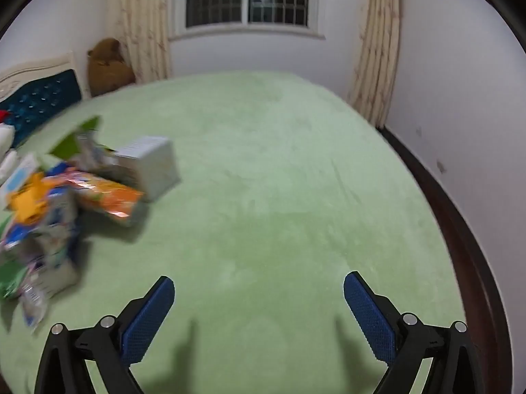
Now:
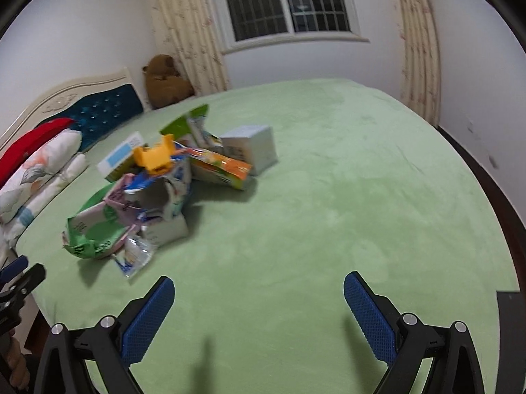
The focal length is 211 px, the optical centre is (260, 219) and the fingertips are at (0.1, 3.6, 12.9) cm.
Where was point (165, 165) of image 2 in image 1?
[36, 212]
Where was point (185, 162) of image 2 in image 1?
[67, 197]
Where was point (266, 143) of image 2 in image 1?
[163, 161]
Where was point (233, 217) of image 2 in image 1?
[118, 265]
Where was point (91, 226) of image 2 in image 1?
out of view
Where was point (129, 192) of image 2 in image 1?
[9, 246]
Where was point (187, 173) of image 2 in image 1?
[69, 210]
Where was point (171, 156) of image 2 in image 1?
[47, 194]
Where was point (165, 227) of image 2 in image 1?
[53, 276]
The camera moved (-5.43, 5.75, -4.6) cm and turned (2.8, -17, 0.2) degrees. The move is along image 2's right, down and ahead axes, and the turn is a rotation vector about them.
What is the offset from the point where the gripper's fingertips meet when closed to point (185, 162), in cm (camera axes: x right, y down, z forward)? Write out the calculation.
In image 1: (67, 197)
Lens distortion: large, but it mostly cancels out here
Without the rotation = (67, 197) rotated by (-2.8, 17, -0.2) degrees = (160, 211)
Parallax in y = 211 − 162 = 49 px
Pixels from centre = 211 − 219 = -8 px
Depth = (focal length × move down − pixels from centre × move ahead) / parallax = (211 × 5.75 − (-8) × (-4.6)) / 49 = (1213.25 − 36.8) / 49 = 1176.45 / 49 = 24.0 cm
Right of the camera ≈ -9.1 cm
Down from the camera ≈ -6.9 cm
From the fingertips = (right, down, depth) − fingertips = (-9.1, -6.9, 24.0) − (0.1, 3.6, 12.9) = (-9.2, -10.5, 11.1) cm
Between the fingers? no
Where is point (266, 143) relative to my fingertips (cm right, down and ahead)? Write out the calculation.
In image 1: (163, 161)
Lens distortion: too large to triangulate
Depth by eye ≈ 30.7 cm
Right of the camera ≈ 0.9 cm
Down from the camera ≈ -11.6 cm
From the fingertips = (right, down, depth) − fingertips = (0.9, -11.6, 30.7) − (0.1, 3.6, 12.9) = (0.8, -15.2, 17.8) cm
Between the fingers? no
